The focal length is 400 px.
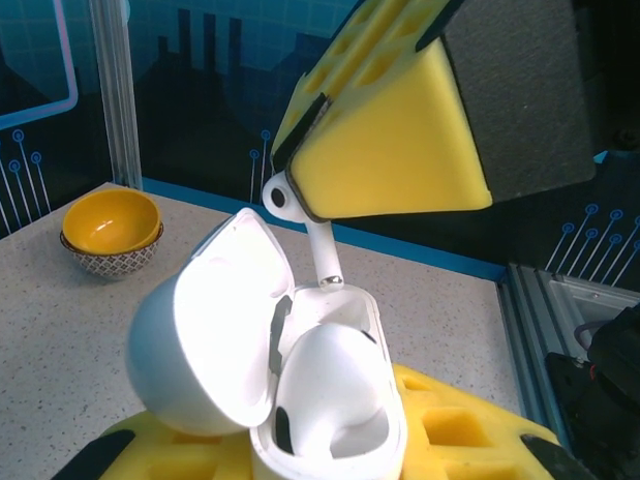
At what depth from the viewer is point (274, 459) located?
0.159 ft

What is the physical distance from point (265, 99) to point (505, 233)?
45.4 cm

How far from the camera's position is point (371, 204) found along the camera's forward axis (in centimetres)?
8.7

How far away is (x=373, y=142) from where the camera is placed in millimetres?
80

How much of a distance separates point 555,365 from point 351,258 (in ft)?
1.015

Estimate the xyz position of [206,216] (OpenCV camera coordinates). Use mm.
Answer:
(-193, -39, 682)

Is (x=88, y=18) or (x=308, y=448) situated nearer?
(x=308, y=448)

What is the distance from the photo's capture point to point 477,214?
2.179 ft

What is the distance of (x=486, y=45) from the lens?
0.073 m

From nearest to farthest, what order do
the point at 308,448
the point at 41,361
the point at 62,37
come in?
the point at 308,448 < the point at 41,361 < the point at 62,37

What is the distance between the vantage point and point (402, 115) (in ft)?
0.249

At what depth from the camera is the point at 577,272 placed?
2.196ft

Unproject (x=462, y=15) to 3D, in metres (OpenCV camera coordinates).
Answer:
(0.025, -0.039, 0.069)

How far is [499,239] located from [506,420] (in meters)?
0.671

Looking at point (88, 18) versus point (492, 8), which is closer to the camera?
point (492, 8)

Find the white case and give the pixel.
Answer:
[237, 335]

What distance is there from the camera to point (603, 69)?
0.094 meters

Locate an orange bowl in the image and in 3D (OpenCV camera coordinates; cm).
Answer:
(111, 221), at (-27.9, -2.4, 53.4)

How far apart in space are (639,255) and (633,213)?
76 mm
